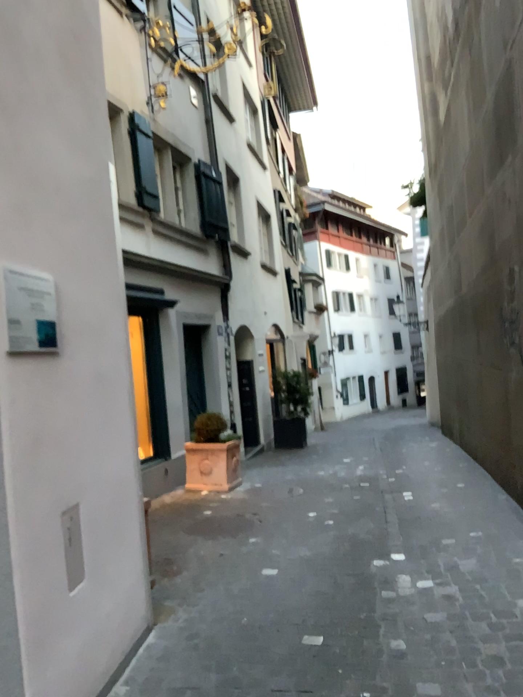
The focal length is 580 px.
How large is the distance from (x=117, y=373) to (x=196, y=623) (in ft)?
4.61

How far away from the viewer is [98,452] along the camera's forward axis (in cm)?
262

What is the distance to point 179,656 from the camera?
9.00 feet

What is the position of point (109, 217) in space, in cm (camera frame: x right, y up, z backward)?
(-79, 64, -304)

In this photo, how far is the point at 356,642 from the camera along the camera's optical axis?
278 cm

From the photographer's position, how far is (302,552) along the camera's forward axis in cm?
414

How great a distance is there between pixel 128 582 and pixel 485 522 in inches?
121

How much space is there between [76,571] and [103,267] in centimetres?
143

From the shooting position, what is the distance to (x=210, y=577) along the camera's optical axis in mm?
3738

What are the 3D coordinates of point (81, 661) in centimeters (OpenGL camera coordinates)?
(-69, -124, -225)

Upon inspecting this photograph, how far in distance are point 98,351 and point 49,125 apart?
3.28 ft

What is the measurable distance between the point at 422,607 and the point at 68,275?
249 centimetres

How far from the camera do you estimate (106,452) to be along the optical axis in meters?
2.70

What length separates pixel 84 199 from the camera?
2.73 metres

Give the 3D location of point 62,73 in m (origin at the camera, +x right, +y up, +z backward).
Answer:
(-0.88, 1.19, -2.60)

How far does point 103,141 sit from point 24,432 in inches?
65.7

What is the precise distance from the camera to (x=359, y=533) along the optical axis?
14.9 feet

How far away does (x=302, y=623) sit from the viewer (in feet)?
9.86
